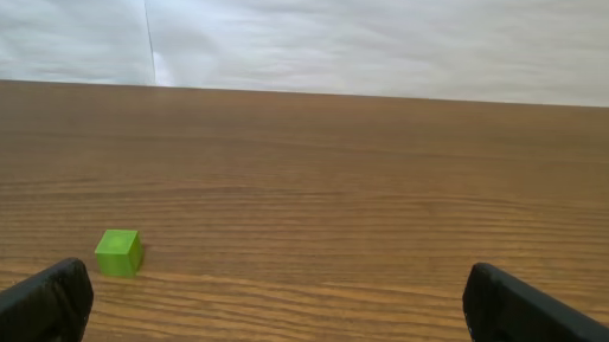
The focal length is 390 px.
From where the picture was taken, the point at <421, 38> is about 59.5cm away.
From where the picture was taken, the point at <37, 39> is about 58.8cm away.
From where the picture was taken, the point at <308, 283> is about 31.3cm away.
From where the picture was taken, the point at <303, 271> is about 32.4cm away.
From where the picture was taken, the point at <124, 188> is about 40.0cm away.
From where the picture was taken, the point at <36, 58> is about 60.6cm away.
